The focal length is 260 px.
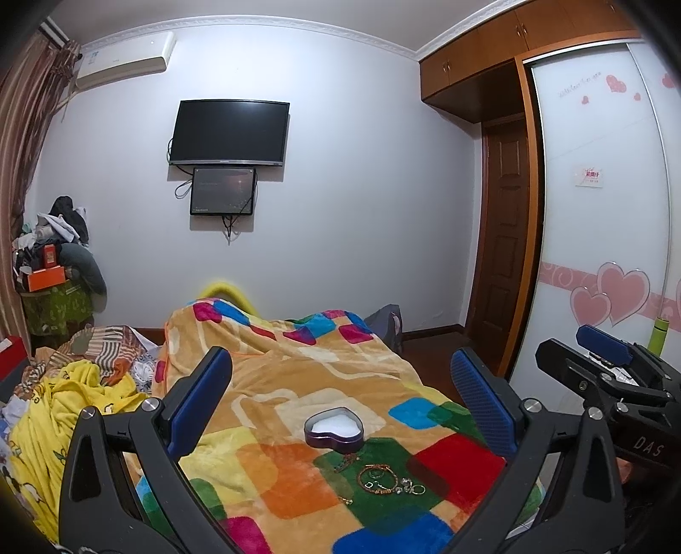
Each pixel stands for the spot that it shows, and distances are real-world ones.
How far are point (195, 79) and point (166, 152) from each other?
55.0 cm

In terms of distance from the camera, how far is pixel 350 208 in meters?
1.750

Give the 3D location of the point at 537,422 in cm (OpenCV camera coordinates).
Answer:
(6.3, 4.8, 5.6)

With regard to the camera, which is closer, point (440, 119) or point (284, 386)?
point (284, 386)

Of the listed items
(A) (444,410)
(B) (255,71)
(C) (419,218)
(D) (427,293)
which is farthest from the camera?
(D) (427,293)

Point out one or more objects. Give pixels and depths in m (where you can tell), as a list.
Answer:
- wooden door (502,264): 1.853 m
- small chain (346,461)
- purple heart-shaped box (334,428): 0.400 m
- television (230,132): 1.312 m
- gold bracelet (377,480)
- yellow cloth (64,409)

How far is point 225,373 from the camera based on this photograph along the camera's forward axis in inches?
4.09

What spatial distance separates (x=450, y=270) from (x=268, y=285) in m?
1.534

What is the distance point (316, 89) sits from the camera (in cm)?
148.2

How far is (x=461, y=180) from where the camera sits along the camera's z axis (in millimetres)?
2040

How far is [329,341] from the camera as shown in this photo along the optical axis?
96.4cm

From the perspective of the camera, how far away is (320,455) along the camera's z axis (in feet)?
1.140

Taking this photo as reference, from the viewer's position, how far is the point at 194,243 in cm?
144.5

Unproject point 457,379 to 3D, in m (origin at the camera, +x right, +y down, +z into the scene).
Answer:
(0.053, 0.047, 0.104)

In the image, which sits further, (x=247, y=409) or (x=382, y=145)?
(x=382, y=145)

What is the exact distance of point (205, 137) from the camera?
1263mm

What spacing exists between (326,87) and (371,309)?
168.4 cm

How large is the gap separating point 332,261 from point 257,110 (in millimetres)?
1127
